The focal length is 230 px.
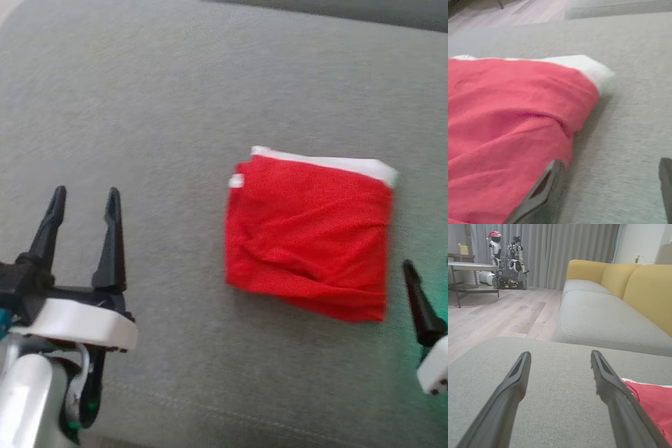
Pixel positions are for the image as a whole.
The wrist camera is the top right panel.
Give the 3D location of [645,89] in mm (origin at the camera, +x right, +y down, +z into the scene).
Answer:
(70, -20, 190)

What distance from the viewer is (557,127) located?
0.145m

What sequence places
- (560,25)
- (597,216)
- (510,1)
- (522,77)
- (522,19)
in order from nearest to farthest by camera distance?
(597,216) → (522,77) → (560,25) → (522,19) → (510,1)

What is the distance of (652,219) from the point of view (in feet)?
0.374

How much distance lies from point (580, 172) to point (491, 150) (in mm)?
57

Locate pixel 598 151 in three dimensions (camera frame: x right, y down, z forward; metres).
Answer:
(0.027, 0.027, 0.161)

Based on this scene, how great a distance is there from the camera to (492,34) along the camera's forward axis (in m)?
0.453

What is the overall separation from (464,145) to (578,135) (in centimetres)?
7.5

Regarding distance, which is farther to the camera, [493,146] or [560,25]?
[560,25]

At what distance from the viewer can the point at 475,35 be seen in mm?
488

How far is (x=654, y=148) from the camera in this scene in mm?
144

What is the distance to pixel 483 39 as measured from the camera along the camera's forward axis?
0.449 meters

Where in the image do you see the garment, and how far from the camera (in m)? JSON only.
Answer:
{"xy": [465, 139], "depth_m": 0.152}

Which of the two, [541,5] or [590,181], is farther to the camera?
[541,5]

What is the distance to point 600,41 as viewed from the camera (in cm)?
28.7

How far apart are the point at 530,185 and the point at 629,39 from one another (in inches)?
8.20

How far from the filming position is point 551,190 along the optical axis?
9.3cm

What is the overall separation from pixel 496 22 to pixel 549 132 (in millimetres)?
1876
